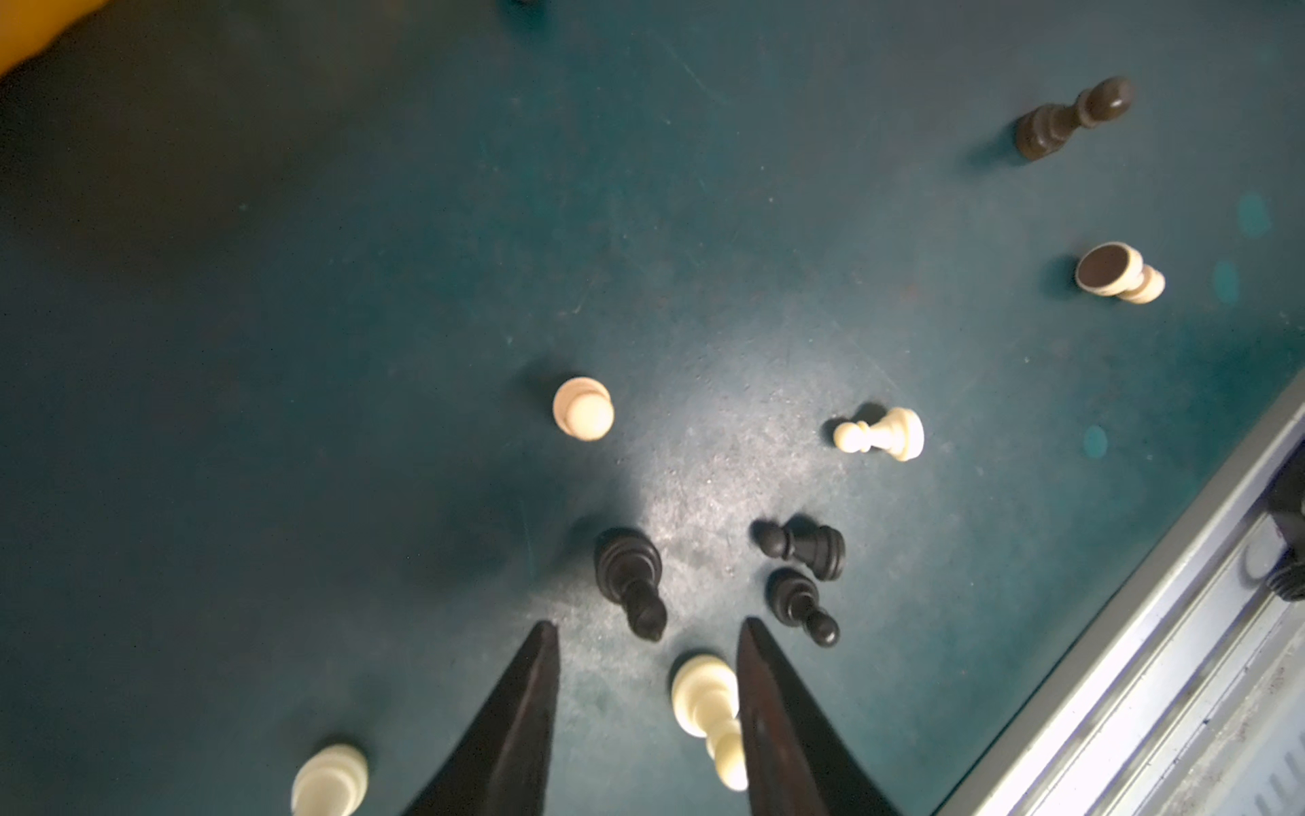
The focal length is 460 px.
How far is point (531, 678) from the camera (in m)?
0.076
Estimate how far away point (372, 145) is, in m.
0.115
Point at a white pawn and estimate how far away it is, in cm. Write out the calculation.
Pixel: (894, 434)
Opposite edges: (840, 424), (923, 438)
Size in pixels = √((923 - 840)² + (438 - 424)²) = 84 px
Physical size ≈ 2.5 cm
Depth = focal length × physical size / size in pixels = 460 × 2.5 / 84 = 13.7 cm
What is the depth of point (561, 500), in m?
0.128
